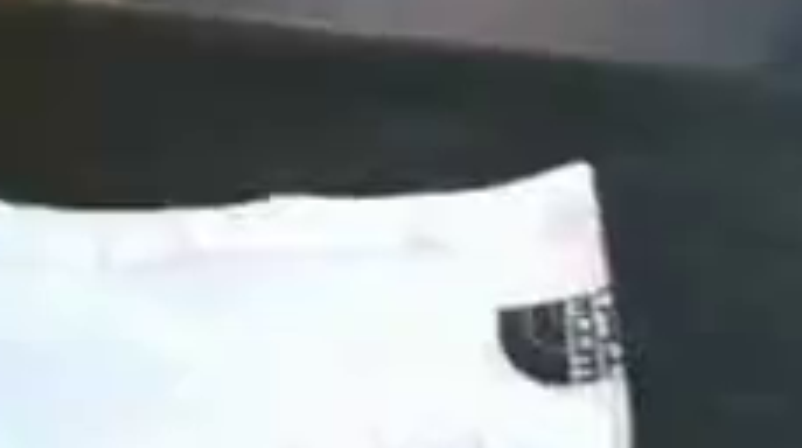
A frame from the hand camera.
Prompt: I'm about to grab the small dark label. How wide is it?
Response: approx. 2.6 centimetres

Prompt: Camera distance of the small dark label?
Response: approx. 25.7 centimetres

